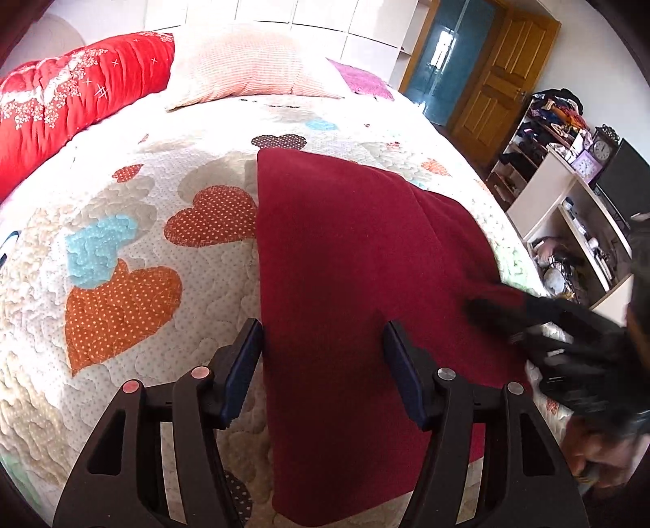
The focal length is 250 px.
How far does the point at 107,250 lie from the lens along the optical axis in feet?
0.539

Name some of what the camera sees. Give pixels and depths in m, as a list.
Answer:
- heart-patterned quilted bedspread [121,252]: 0.167 m
- dark red fleece garment [349,260]: 0.136 m

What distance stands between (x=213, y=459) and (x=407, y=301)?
0.116m

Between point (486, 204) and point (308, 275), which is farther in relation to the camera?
point (486, 204)

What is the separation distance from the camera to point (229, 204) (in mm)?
225

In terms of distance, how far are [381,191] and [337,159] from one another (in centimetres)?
5.6

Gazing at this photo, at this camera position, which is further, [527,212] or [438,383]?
[527,212]

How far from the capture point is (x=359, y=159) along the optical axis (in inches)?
13.06

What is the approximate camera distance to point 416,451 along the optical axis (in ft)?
0.288

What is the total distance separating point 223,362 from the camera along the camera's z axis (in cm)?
8.2

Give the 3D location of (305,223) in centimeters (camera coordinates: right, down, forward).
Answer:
(-0.9, -2.5, 14.5)

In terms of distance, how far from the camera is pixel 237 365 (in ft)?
0.265

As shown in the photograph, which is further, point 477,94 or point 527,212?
point 477,94

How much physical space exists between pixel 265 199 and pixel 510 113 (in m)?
2.693

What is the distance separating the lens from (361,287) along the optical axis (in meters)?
0.129

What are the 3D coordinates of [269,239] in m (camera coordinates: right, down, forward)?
(-0.029, -0.015, 0.139)

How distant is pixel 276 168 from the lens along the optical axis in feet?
0.597

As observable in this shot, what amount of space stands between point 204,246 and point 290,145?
20.9 cm
